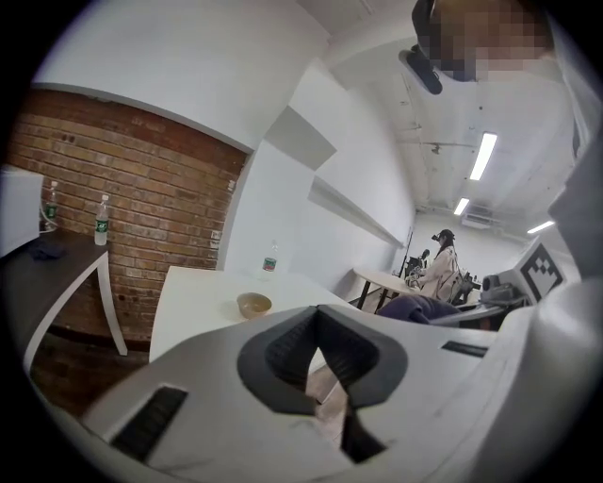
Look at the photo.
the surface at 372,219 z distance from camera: 187 cm
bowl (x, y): 253,305
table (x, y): 199,302
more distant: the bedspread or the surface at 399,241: Not in view
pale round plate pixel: Not found
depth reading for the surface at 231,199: 76 cm
